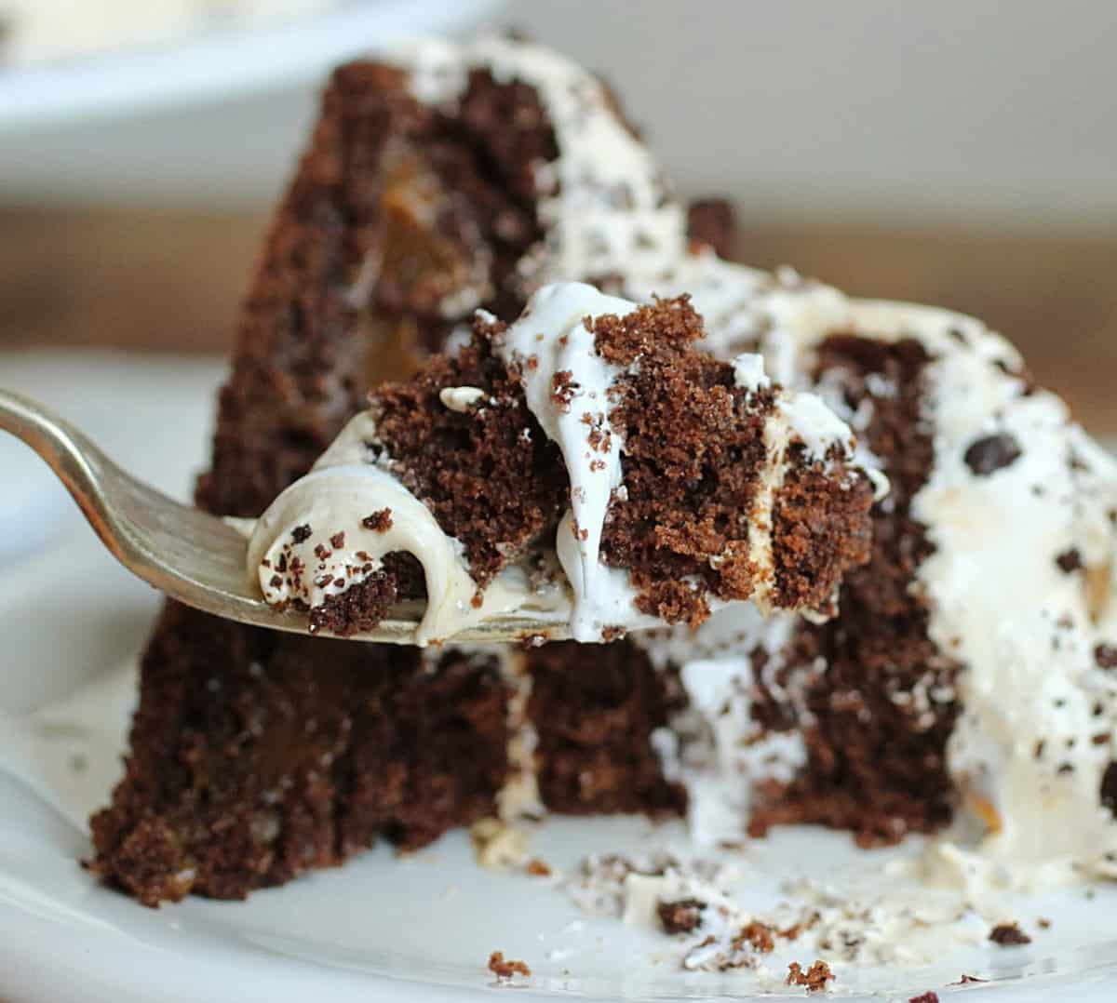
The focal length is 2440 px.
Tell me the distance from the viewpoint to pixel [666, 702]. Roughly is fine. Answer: 26 cm
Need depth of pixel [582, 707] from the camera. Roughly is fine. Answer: 26 cm
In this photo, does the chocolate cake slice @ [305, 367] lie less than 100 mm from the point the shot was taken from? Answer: no
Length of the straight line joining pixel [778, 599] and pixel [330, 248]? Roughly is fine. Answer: 8 cm
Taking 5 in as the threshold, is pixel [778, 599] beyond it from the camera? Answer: yes
